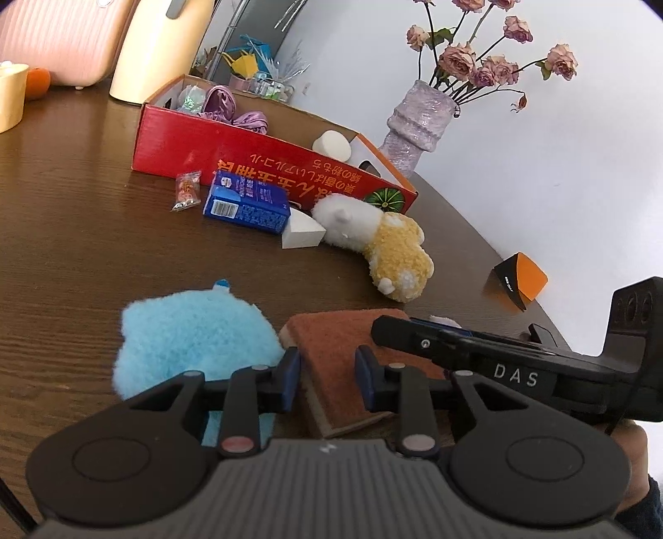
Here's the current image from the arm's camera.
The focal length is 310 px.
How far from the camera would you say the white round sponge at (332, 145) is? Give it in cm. ~46.8 cm.
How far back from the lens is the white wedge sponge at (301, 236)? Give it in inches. ~10.8 in.
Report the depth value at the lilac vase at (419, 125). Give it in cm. ~62.7 cm.
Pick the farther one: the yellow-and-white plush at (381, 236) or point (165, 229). The yellow-and-white plush at (381, 236).
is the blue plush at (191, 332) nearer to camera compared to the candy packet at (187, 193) Yes.
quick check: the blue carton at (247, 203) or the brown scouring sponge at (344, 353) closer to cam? The brown scouring sponge.
